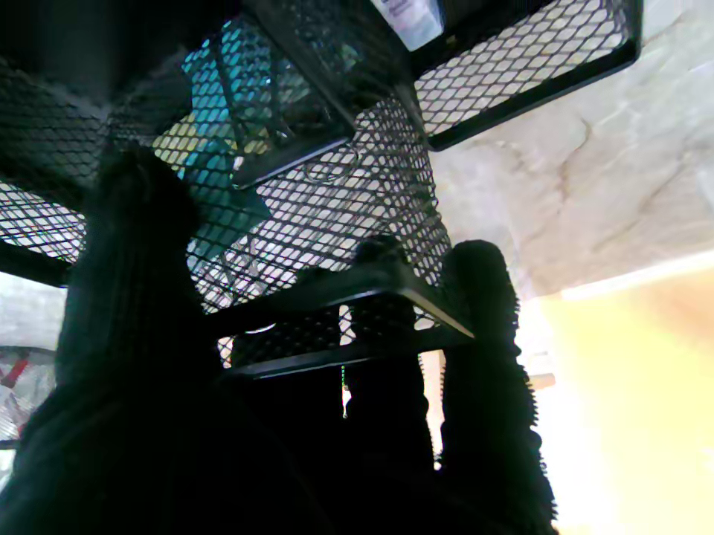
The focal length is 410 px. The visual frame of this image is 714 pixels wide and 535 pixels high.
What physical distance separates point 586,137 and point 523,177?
32 mm

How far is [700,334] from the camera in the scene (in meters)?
0.350

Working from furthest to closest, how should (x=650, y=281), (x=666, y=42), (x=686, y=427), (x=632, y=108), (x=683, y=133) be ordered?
(x=650, y=281) → (x=686, y=427) → (x=683, y=133) → (x=632, y=108) → (x=666, y=42)

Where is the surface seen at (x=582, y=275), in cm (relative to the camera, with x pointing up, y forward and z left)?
(-0.7, 37.9, -19.3)

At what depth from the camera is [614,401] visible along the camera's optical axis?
1.172 feet

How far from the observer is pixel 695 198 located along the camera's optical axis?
26.9cm

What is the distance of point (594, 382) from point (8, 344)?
0.559 meters

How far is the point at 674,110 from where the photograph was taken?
0.191 m

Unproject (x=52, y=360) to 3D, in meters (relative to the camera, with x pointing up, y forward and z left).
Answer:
(-0.105, 0.413, 0.342)

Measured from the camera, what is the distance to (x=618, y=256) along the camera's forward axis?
0.347m

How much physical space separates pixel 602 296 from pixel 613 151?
227mm

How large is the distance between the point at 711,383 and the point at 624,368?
0.173ft

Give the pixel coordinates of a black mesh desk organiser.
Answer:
[509, 67]

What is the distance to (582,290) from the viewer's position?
0.409 m

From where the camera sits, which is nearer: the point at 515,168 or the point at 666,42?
the point at 666,42

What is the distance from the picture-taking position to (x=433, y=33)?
0.446ft

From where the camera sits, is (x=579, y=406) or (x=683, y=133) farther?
(x=579, y=406)

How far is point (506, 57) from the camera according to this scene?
14.8 centimetres
